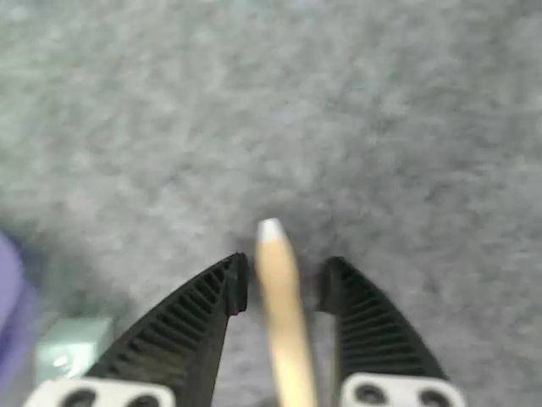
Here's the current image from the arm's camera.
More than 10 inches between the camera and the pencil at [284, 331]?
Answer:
No.
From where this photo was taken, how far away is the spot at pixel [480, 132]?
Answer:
Around 12.1 centimeters.
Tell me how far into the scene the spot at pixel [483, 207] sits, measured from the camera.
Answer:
Approximately 12.5 centimeters.
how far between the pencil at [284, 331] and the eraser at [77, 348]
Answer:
About 5.9 centimeters, straight-line.
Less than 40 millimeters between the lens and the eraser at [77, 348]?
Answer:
No.
